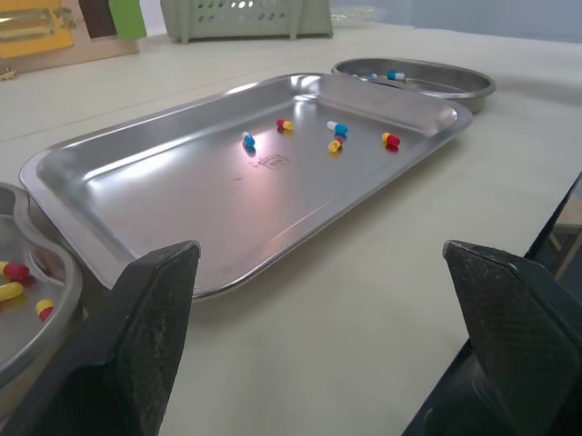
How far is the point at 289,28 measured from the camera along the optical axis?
665mm

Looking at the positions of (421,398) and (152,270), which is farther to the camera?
(421,398)

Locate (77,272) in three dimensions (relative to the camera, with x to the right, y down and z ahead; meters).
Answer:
(-0.094, 0.024, 0.152)

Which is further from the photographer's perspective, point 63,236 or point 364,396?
point 63,236

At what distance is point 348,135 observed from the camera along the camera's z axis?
0.318 metres

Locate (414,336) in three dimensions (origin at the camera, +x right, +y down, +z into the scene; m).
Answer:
(0.049, 0.050, 0.148)

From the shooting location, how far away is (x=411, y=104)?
0.326 m

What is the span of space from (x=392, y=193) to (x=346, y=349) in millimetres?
125

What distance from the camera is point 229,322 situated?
0.155m

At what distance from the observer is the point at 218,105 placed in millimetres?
345

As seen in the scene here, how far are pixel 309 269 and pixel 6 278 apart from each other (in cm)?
15.4

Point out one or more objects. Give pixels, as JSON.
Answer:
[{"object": "red-yellow kidney dish", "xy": [28, 328]}]

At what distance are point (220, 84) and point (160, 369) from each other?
0.424 meters

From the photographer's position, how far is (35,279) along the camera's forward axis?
0.574 ft

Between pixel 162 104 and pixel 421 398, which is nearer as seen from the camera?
pixel 421 398

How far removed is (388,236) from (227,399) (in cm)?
12.0

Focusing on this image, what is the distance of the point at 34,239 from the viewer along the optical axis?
0.167m

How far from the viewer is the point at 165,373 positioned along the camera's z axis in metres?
0.074
